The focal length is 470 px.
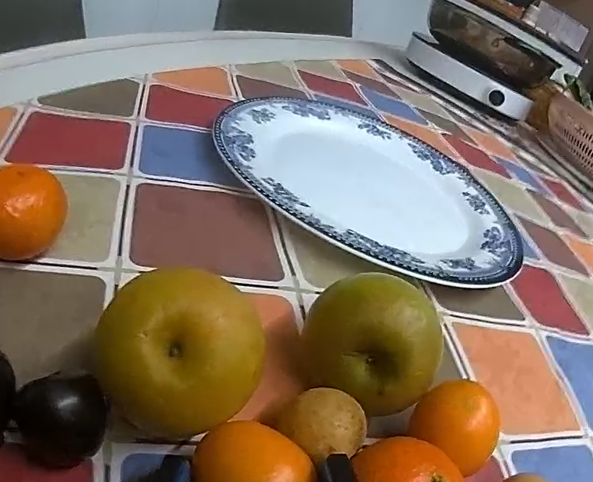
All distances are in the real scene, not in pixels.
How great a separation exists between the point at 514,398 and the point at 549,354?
59mm

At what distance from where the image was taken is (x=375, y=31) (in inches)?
75.32

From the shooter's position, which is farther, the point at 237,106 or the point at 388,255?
the point at 237,106

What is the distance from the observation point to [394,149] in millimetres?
376

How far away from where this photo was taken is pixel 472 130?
1.941 feet

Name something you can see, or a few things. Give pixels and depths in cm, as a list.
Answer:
- small orange (255, 480): 10.3 cm

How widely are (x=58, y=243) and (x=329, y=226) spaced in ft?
0.413

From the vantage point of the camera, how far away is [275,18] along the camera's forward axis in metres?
0.865

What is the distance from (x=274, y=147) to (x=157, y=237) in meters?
0.128

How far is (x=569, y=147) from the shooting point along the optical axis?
661 mm

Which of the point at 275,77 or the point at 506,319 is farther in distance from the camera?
the point at 275,77

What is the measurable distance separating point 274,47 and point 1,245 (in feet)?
1.635

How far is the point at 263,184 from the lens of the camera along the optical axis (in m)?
0.244

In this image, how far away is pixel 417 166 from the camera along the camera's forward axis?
0.366 metres

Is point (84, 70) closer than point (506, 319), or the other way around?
point (506, 319)

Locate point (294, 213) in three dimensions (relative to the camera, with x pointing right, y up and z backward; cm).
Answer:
(-0.1, 1.3, -23.0)

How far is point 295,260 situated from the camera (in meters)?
0.222

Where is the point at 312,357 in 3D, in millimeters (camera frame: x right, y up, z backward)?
(5, -38, -152)
